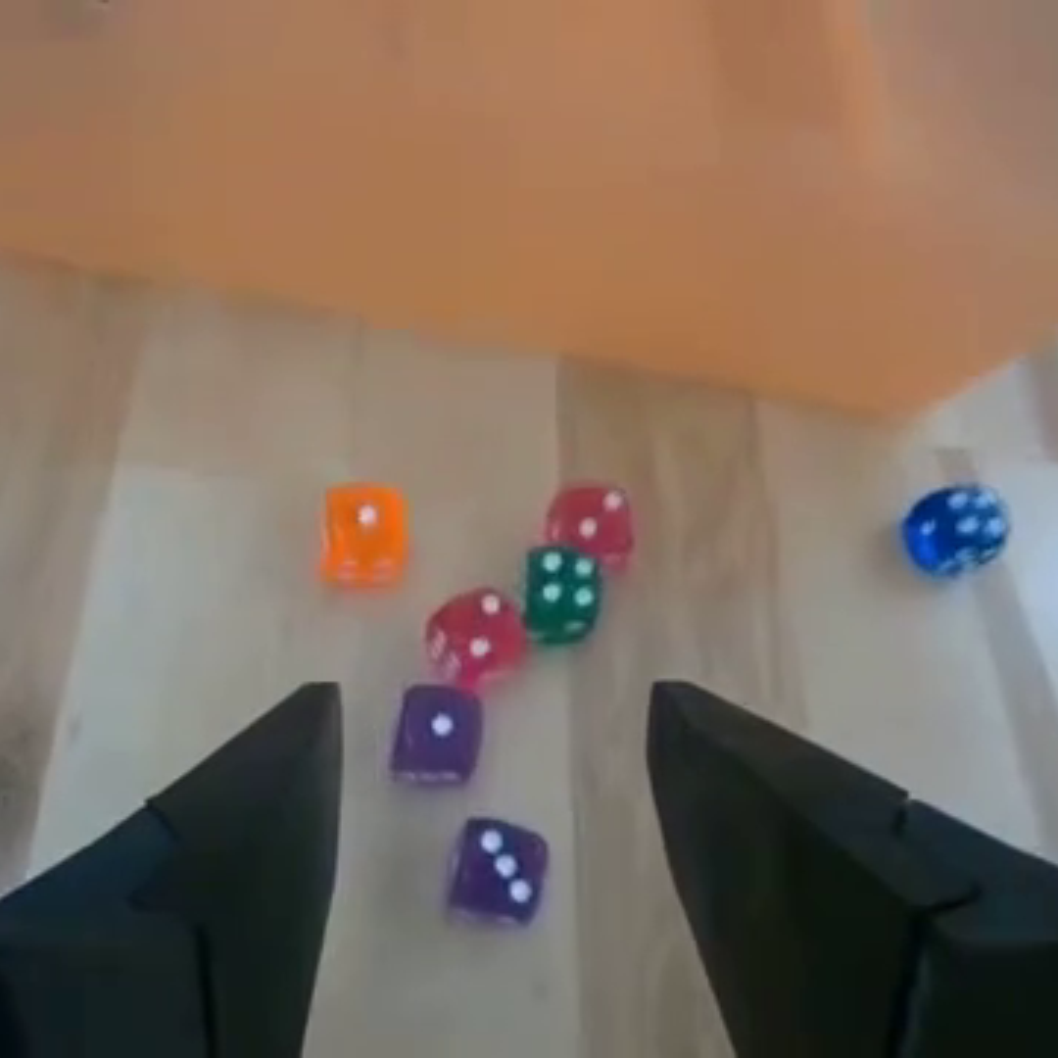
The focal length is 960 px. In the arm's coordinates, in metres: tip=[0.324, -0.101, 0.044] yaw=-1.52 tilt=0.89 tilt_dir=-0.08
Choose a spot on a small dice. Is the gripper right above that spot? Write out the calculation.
Small dice: pixel (474, 636)
Spot straight below the gripper: (430, 827)
Error right in the image ~ 0.005 m
Error up in the image ~ 0.029 m
Image right, in the arm's axes = (cos(yaw), sin(yaw)) = (cos(-1.52), sin(-1.52)) = (0.051, -0.999)
Image up, in the arm's axes = (-sin(yaw), cos(yaw)) = (0.999, 0.051)
Move = error right * image right + error up * image up = 0.005 * (0.051, -0.999) + 0.029 * (0.999, 0.051) = (0.029, -0.004) m
New position = tip + move = (0.324, -0.101) + (0.029, -0.004) = (0.353, -0.105) m
Length of the move = sqrt(0.029**2 + (-0.004)**2) = 0.029 m
Lined up (within 0.02 m)? 0.029 >= 0.02, so no
